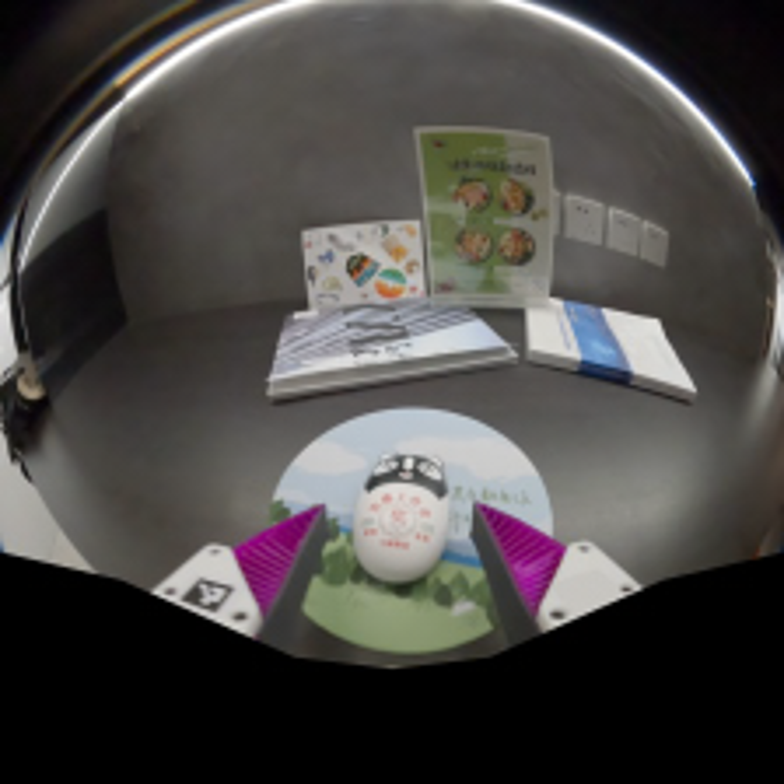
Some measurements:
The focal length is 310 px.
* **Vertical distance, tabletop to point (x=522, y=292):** 4.5 cm
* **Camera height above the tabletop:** 20.6 cm
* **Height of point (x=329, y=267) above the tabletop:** 7.9 cm
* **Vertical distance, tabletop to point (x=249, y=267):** 8.7 cm
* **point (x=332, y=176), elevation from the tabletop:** 25.0 cm
